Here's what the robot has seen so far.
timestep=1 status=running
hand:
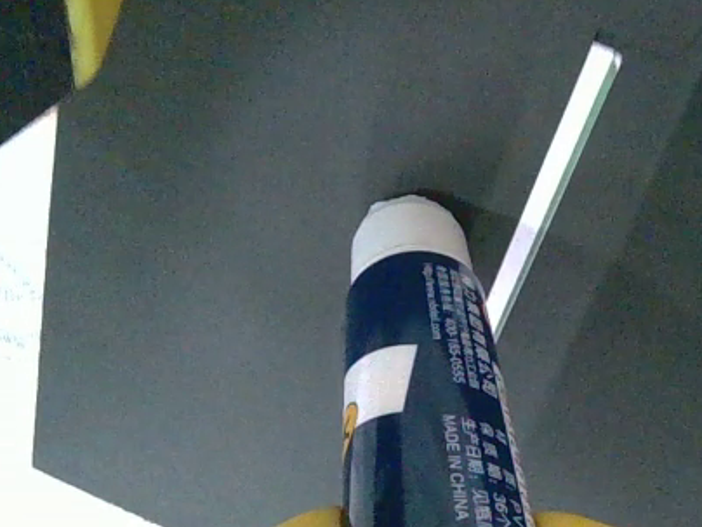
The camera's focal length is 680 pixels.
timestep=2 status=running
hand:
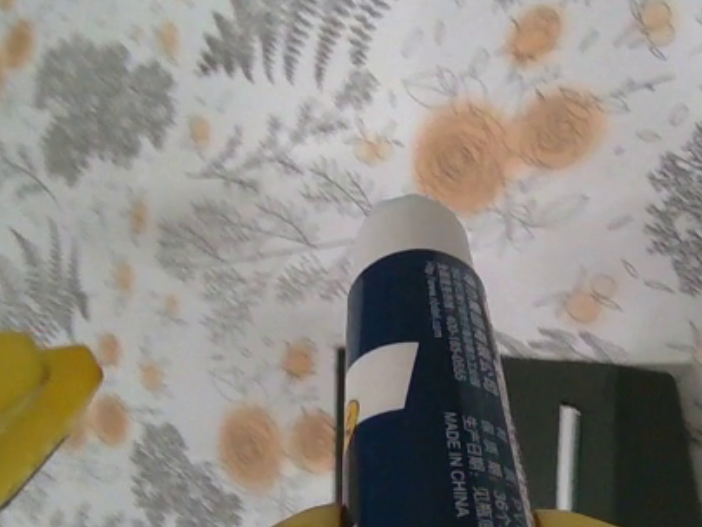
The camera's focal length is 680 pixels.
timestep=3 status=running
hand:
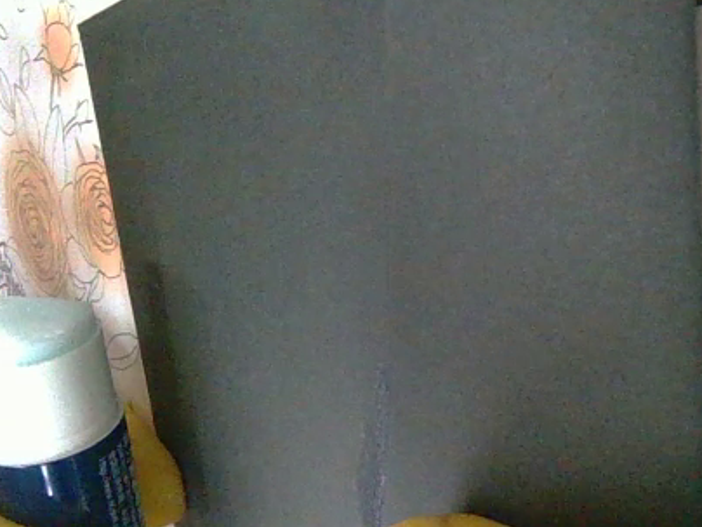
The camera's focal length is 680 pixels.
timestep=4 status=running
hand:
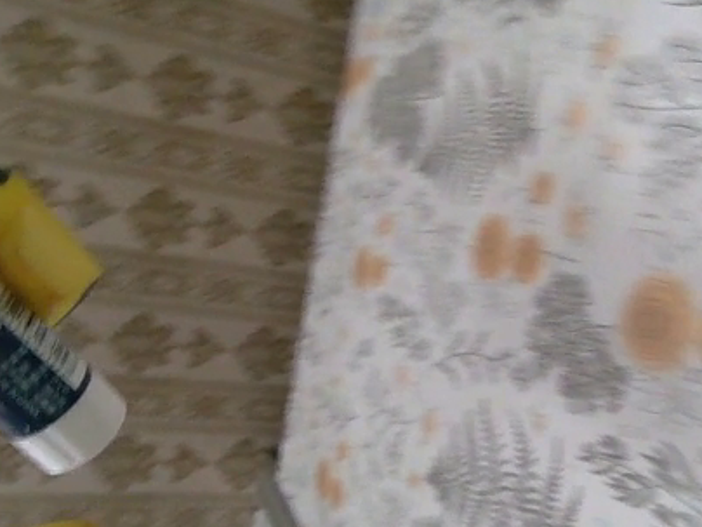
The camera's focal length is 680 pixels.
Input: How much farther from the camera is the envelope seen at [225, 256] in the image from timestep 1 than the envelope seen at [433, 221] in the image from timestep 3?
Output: 7.9 cm
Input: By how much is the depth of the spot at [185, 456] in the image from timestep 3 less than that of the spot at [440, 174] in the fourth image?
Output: 33.8 cm
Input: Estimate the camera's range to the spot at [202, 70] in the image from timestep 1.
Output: 14.6 cm
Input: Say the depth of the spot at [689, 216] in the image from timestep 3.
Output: 5.8 cm
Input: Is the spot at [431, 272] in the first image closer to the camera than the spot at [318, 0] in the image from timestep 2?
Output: yep
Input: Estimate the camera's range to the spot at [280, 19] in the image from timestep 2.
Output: 33.6 cm
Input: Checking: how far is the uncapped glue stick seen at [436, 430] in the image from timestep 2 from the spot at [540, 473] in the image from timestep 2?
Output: 18.2 cm
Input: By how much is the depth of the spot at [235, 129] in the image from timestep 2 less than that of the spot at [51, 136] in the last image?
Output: 37.4 cm
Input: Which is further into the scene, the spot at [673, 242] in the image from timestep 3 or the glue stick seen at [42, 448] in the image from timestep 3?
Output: the glue stick seen at [42, 448] in the image from timestep 3
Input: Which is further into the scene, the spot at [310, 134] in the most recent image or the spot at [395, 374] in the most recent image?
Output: the spot at [310, 134] in the most recent image
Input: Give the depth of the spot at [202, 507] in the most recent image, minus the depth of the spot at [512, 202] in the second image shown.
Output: 57.4 cm
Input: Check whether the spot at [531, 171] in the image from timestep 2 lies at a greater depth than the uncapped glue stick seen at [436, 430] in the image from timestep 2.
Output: yep
